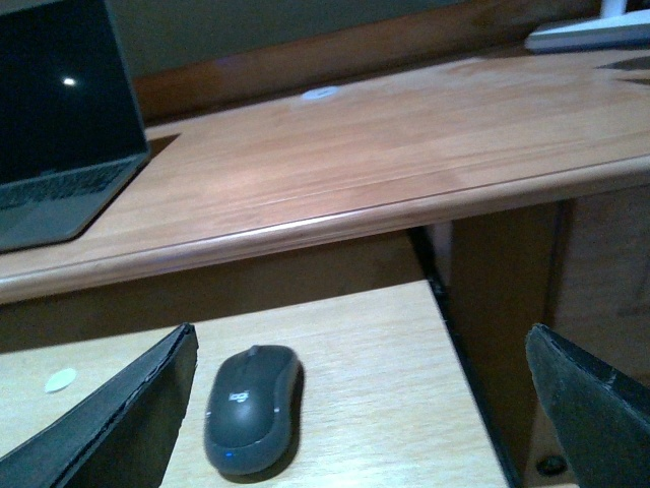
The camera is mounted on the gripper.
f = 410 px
By how much, and which way, is the mouse near <252, 410> off to the side of the gripper? (Unit: centimeters)
=> left: 5.0 centimeters
Would the hand remain short of the mouse near <252, 410> following a 5.1 centimeters forward move along its axis? Answer yes or no.
=> yes
In this wrist-cam shot, is the pull-out tray near <372, 431> right of the fingers? Answer yes or no.
=> yes
